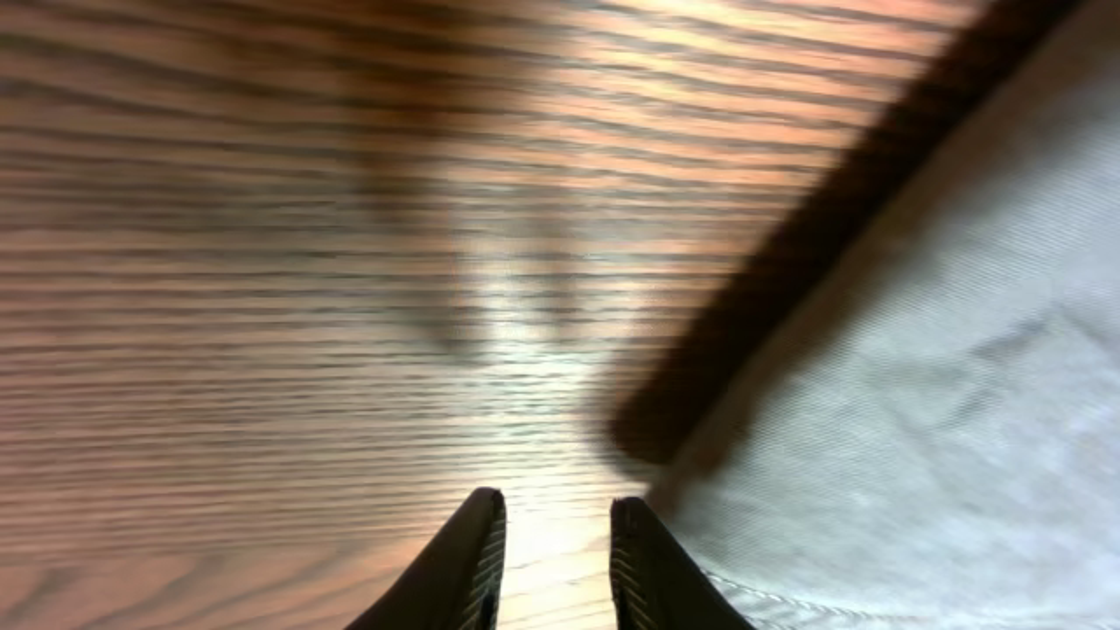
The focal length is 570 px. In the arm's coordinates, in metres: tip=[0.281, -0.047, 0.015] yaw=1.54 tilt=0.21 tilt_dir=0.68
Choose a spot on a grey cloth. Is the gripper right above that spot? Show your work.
Grey cloth: pixel (888, 490)
Where the gripper would land: (538, 406)
Error right in the picture ≈ 0.084 m
Error up in the picture ≈ -0.031 m
Picture right, in the arm's axes = (cos(yaw), sin(yaw)) = (cos(1.54), sin(1.54)) = (0.031, 1.000)
Picture up, in the arm's axes = (-sin(yaw), cos(yaw)) = (-1.000, 0.031)
Move = error right × picture right + error up × picture up = 0.084 × (0.031, 1.000) + (-0.031) × (-1.000, 0.031) = (0.034, 0.083) m
Target = tip + move = (0.281, -0.047) + (0.034, 0.083) = (0.315, 0.036) m
Length of the move = √(0.034² + 0.083²) = 0.090 m
Lined up (within 0.02 m)? 0.090 ≥ 0.02, so no
